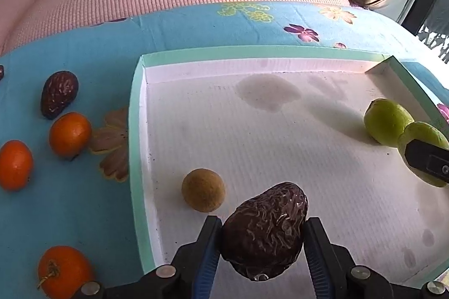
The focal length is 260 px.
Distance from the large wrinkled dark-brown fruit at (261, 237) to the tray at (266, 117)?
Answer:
About 12.9 centimeters, straight-line.
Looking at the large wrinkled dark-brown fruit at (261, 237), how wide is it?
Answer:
Somewhere near 3.4 centimeters.
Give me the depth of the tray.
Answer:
21.3 centimeters from the camera.
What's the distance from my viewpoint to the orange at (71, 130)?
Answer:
The orange at (71, 130) sits about 14.8 centimeters away.
